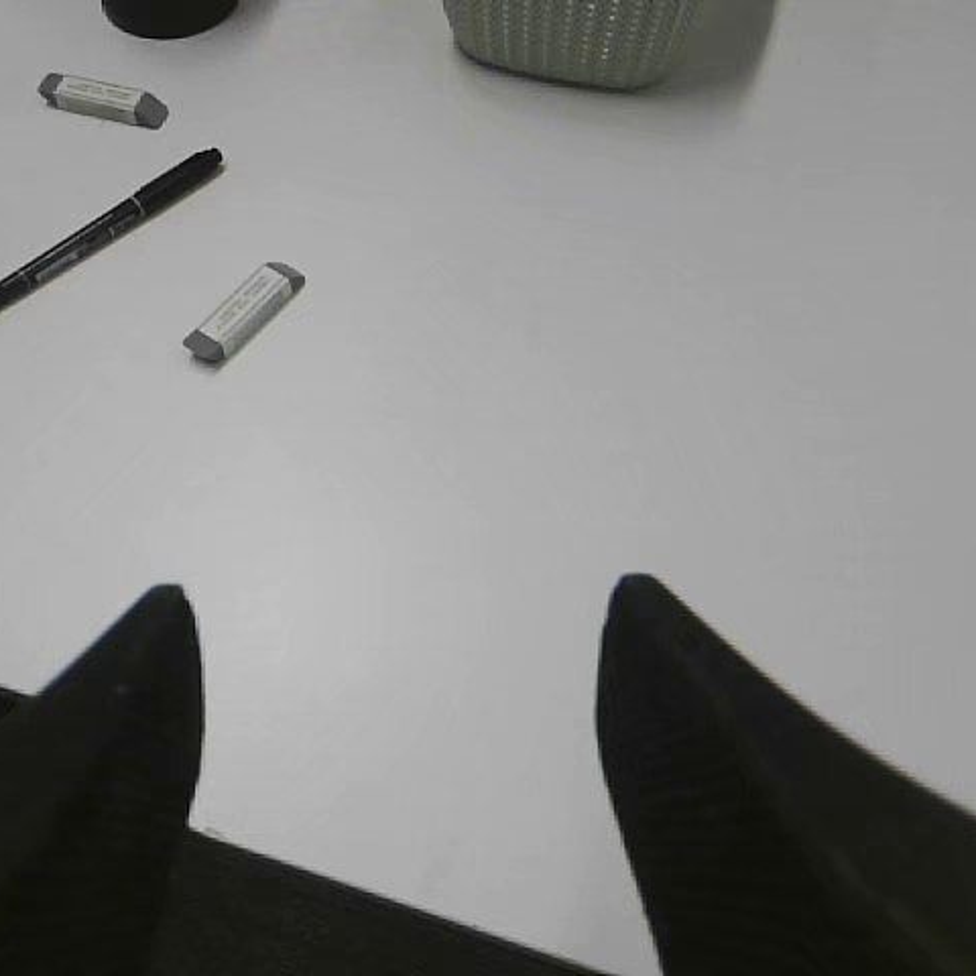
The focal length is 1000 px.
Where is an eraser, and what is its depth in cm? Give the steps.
Position in the image: (82, 96)
Edge pixels: (39, 86), (166, 113)
Apparent size = √((166 − 39)² + (113 − 86)²) = 130 px
True size ≈ 6.6 cm
Distance = focal length × true size / apparent size = 1000 × 6.6 / 130 = 50.8 cm
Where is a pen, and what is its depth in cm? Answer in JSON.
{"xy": [188, 173], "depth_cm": 47.4}
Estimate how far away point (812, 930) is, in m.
0.066
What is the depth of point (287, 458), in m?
0.399
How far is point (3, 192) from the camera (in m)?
0.478
